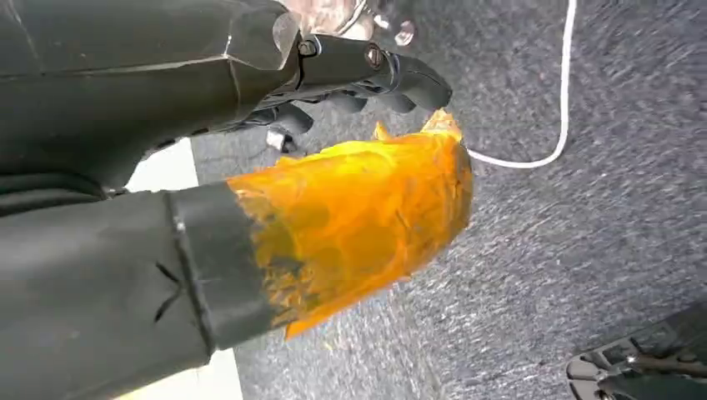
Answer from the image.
What's nearer the camera in this picture, point 670,116 or point 414,378?
1) point 414,378
2) point 670,116
2
please estimate depth for point 448,344
1) 94 centimetres
2) 63 centimetres
2
Along the viewing direction, how far away is point 624,292?
1) 45 centimetres
2) 23 centimetres
1
How long would a straight line from point 670,31 to point 602,97 be?
1) 10 centimetres
2) 5 centimetres
1
What distance is there between point 670,116 and point 448,344?
1) 101 centimetres
2) 218 centimetres
3) 472 centimetres
4) 46 centimetres
4
